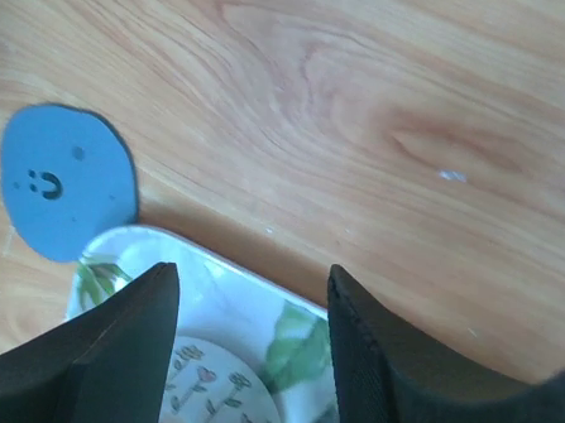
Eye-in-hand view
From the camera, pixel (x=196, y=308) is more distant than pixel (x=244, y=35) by 1.9 in.
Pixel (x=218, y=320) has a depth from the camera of 10.2 in.
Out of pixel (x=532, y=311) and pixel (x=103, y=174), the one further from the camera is pixel (x=103, y=174).
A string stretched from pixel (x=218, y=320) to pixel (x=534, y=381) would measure 5.5 in.
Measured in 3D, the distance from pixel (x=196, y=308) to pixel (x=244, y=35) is 5.1 in.
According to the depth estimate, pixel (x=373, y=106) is 8.1 in from the camera.
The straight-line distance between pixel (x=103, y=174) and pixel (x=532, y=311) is 7.7 in.
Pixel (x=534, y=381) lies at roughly 8.7 in from the camera.
